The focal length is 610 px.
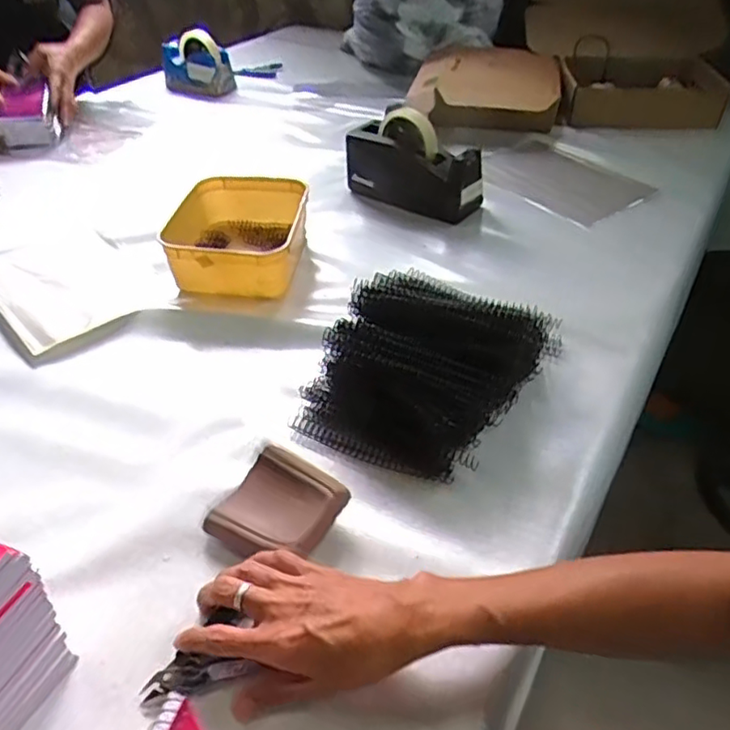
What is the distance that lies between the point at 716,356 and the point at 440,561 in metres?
1.138

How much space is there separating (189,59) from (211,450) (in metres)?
1.160

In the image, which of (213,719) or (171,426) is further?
(171,426)

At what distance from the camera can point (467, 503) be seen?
0.490 metres

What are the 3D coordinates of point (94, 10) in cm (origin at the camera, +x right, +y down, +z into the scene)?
(-60.7, -79.6, 136.3)

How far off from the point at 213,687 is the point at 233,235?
601mm

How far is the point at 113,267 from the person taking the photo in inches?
31.79

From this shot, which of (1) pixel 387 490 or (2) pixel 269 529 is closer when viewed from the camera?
(2) pixel 269 529

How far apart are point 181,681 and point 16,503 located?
229mm

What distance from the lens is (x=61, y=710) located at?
1.262 feet

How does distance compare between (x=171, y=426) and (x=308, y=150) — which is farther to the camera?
(x=308, y=150)

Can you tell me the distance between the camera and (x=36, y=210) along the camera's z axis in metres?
0.992

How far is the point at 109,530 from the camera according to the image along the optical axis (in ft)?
1.594

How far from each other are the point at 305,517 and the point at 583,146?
0.891 meters

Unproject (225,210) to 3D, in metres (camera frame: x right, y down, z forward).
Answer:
(-0.201, -0.223, 0.874)

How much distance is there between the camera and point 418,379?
0.519m

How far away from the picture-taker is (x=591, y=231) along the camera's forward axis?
2.958 ft

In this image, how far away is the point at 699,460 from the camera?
1461 millimetres

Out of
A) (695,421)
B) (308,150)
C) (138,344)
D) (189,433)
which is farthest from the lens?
(695,421)

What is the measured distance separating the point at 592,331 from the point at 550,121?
0.646 metres

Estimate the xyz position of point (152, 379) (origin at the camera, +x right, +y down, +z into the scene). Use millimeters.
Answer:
(-223, 15, 639)

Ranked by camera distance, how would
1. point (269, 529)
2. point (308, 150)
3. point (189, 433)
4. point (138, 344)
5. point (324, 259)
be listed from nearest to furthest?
point (269, 529) → point (189, 433) → point (138, 344) → point (324, 259) → point (308, 150)

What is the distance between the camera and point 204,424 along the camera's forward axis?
0.587m
